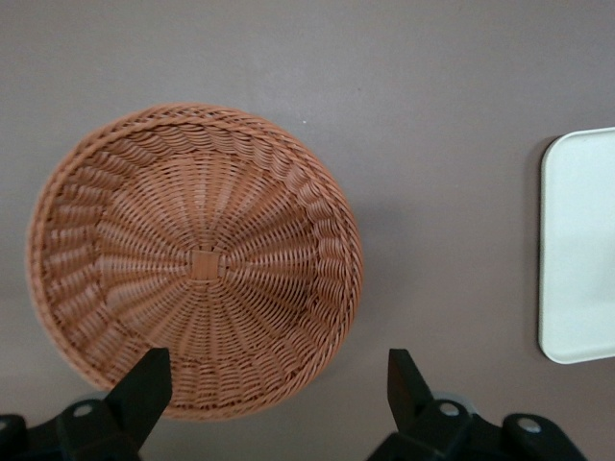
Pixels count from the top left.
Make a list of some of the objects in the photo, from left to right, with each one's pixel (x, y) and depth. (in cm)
1. round wicker basket: [212, 236]; 36.5 cm
2. white plastic tray: [577, 324]; 43.0 cm

